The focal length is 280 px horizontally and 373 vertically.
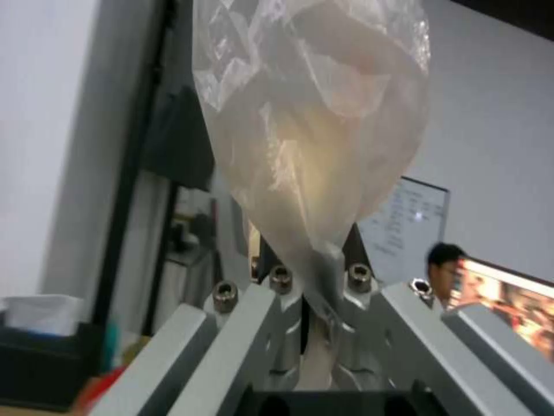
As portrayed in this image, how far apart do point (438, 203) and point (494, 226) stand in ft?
1.76

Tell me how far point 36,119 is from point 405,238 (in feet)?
9.52

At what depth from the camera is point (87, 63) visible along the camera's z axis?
0.67 meters

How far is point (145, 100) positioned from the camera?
0.78 metres

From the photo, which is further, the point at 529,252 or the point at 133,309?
the point at 529,252

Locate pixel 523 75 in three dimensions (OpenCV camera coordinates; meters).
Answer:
(2.373, -0.943, 2.704)

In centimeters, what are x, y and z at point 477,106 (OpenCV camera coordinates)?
(194.3, -73.1, 271.6)

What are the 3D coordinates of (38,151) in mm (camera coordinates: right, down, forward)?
(-575, -100, 674)

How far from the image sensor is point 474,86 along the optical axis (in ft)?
8.91

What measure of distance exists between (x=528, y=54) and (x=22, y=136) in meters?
3.78

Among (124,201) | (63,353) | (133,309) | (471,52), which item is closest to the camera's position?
(63,353)

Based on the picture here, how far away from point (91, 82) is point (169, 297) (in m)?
1.21

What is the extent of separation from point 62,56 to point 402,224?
284.0cm

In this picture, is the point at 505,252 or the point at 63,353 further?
the point at 505,252

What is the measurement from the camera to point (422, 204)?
9.268ft

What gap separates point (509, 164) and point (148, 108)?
3255mm

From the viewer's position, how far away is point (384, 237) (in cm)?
286.0

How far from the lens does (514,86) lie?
8.879 ft

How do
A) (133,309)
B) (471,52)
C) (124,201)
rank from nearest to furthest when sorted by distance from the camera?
(124,201) < (133,309) < (471,52)

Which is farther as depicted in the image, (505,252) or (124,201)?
(505,252)

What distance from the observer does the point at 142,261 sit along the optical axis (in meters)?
1.25

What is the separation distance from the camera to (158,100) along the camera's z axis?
803 mm

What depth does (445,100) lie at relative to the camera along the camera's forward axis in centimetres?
272.5
